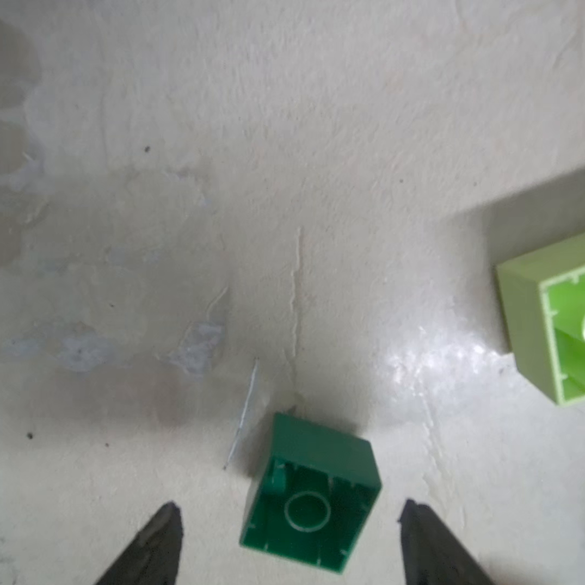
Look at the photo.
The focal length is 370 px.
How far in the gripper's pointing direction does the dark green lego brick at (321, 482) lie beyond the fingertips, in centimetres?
0.7 centimetres along the approach axis.
